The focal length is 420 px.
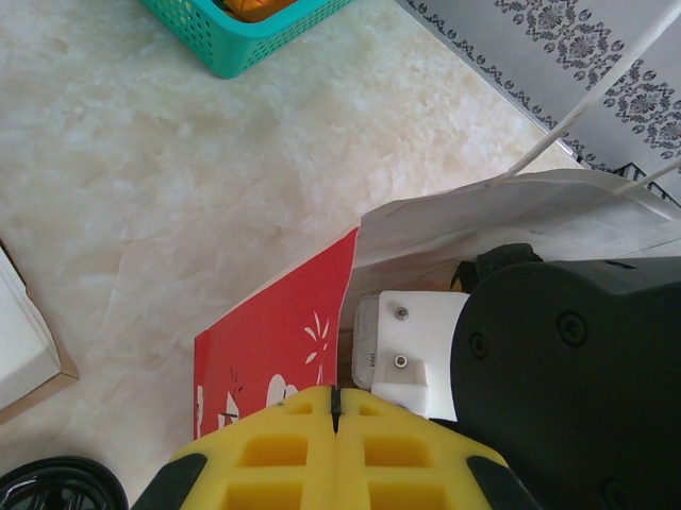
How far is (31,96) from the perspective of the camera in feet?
1.154

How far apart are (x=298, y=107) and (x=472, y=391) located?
40.5 cm

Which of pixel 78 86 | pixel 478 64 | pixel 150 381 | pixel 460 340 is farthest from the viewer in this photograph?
pixel 478 64

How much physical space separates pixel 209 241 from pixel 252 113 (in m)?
0.148

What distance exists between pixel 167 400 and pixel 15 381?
99mm

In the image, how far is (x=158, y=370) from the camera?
12.74 inches

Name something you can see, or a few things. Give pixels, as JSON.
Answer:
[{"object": "red bag wall", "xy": [270, 351]}]

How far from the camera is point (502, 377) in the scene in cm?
9.1

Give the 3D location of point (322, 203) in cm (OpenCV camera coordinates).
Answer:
(-1.1, -5.6, 42.4)

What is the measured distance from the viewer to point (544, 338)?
0.079m

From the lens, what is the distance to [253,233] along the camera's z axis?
1.270 feet

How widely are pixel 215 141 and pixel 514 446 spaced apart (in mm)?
380

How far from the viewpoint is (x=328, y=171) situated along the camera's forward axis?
438 millimetres

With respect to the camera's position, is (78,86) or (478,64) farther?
(478,64)

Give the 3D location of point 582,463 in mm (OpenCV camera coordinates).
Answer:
(43, 36, 72)

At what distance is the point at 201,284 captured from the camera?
1.167 feet

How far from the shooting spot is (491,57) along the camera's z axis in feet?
2.098

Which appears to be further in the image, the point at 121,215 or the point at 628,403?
the point at 121,215
